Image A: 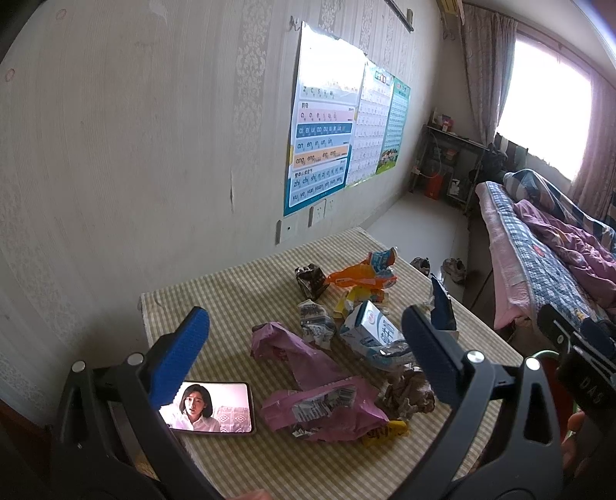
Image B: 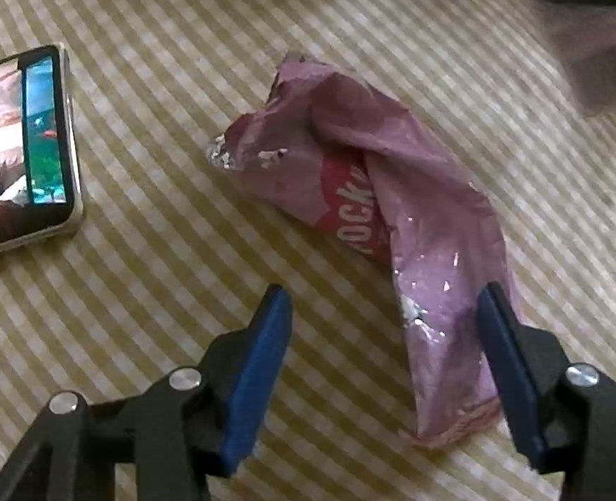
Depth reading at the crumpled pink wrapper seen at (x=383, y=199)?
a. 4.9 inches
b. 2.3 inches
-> a
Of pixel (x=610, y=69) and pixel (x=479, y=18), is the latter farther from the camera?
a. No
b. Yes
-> b
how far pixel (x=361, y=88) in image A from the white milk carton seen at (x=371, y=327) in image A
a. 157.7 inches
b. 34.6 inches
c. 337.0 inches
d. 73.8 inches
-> b
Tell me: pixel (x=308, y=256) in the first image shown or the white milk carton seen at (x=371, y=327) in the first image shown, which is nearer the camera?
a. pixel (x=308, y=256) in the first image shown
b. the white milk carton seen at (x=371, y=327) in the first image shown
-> b
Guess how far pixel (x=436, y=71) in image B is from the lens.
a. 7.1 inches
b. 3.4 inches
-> a
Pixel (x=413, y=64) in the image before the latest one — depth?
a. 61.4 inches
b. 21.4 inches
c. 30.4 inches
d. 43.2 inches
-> d
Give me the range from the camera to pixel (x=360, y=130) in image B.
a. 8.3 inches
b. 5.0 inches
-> b
